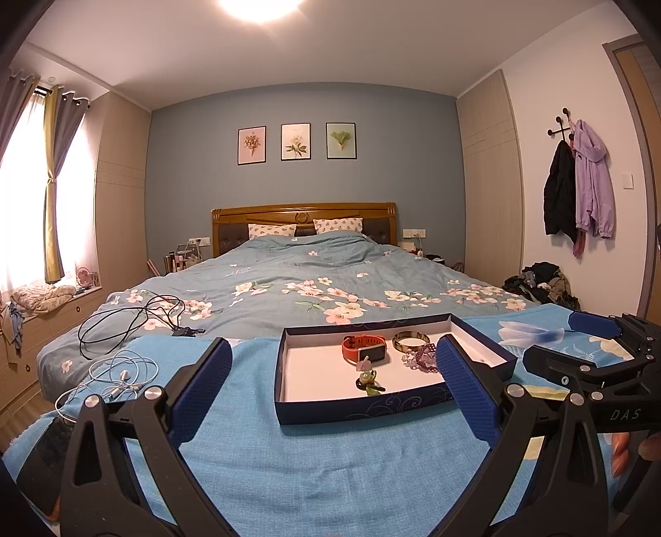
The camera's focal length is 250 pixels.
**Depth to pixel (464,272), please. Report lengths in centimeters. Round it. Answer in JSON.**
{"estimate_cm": 262}

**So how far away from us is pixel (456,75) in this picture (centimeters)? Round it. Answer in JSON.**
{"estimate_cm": 180}

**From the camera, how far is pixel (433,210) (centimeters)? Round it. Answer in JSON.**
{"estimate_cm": 250}

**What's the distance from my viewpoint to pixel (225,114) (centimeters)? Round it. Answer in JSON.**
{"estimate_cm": 217}

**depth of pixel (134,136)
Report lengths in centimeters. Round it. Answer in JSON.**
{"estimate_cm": 185}

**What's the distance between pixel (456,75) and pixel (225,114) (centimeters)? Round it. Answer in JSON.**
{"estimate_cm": 244}

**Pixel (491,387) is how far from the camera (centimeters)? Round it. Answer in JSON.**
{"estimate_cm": 6}

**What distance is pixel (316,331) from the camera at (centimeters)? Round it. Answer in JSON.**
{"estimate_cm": 40}

